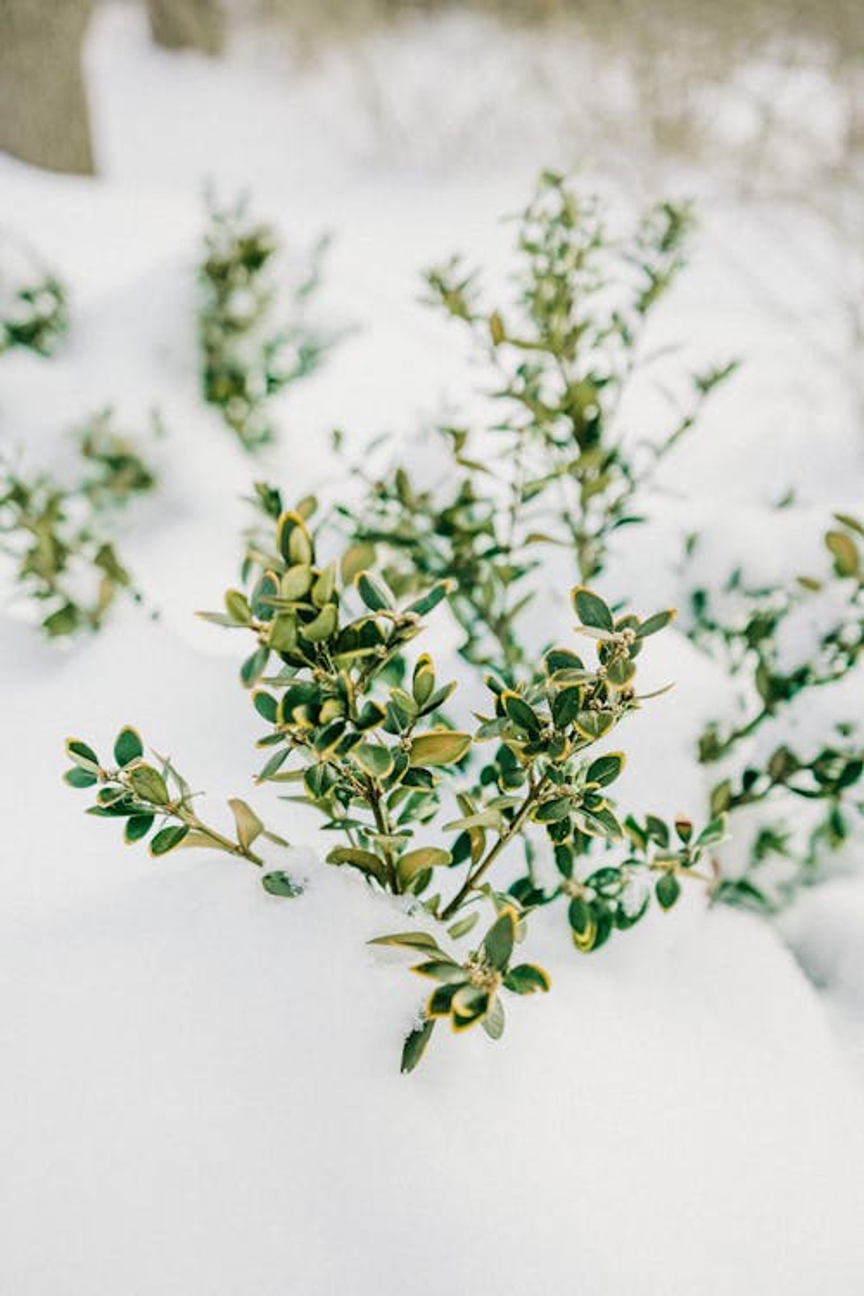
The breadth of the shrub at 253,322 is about 0.07 meters.
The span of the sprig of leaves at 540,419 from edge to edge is 0.10 meters.
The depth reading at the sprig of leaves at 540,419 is 0.40 meters.
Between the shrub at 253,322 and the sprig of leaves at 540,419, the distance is 0.34 meters.
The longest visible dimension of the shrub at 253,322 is 0.14 meters.
